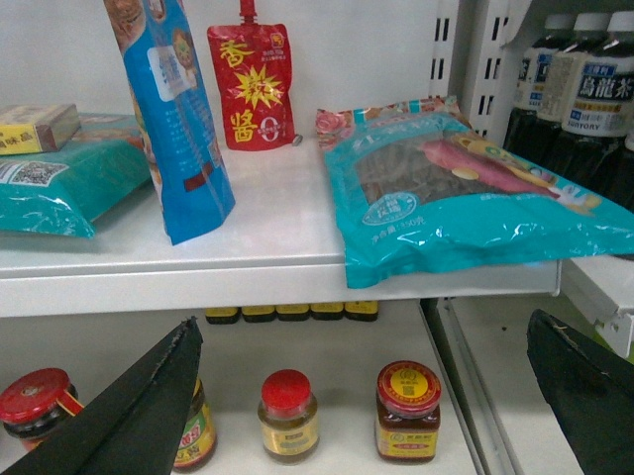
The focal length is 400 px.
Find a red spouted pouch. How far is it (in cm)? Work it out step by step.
Location: (250, 83)
Edges: (217, 81), (291, 68)
Size in the image = √((291 − 217)² + (81 − 68)²) = 75 px
True size ≈ 9.6 cm
Depth = focal length × true size ÷ size in the image = 400 × 9.6 ÷ 75 = 51.2 cm
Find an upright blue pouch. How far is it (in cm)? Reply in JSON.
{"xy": [173, 119], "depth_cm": 27.6}
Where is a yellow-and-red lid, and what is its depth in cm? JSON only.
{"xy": [406, 410], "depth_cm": 41.4}
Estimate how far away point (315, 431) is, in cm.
46.4
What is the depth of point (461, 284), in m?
0.279
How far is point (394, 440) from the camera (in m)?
0.440
